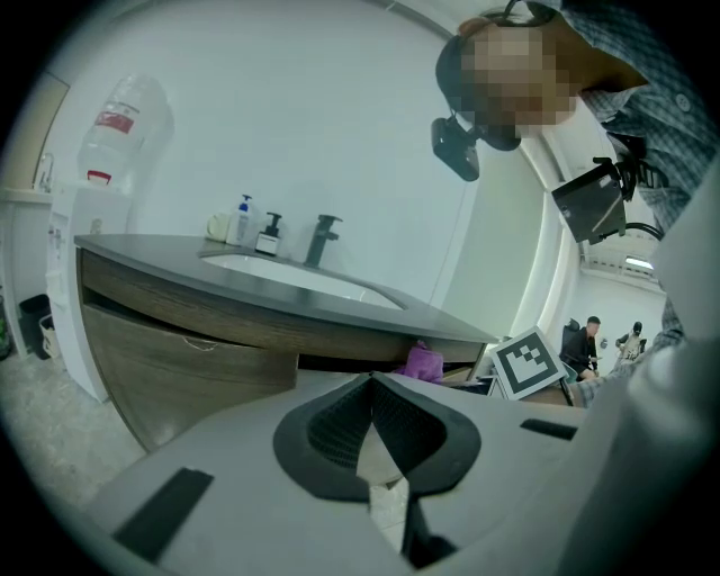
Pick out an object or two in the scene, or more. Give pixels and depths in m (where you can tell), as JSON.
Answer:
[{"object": "tap", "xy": [324, 239]}, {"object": "cloth", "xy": [424, 362], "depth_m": 0.226}]

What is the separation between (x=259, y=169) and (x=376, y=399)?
738 millimetres

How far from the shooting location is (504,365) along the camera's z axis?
13.7 centimetres

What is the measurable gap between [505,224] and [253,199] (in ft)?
5.55

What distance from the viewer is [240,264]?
400mm

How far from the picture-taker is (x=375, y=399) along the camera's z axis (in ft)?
0.31

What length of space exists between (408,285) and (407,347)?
0.58 metres

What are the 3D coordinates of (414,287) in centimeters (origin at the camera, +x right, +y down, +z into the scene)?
(24.6, -0.1, 81.0)

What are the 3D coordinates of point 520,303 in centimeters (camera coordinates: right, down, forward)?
(175.6, 17.5, 151.2)

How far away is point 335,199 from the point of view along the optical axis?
599mm

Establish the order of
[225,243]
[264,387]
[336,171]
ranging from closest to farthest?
[264,387]
[225,243]
[336,171]

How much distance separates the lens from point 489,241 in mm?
1075

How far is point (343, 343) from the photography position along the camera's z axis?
0.21 metres

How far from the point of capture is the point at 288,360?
0.649 feet

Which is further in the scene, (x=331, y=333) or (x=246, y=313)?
(x=331, y=333)

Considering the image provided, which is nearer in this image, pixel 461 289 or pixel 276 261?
pixel 276 261

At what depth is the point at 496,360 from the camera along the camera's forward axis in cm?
14.5

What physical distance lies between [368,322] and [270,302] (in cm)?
11.4
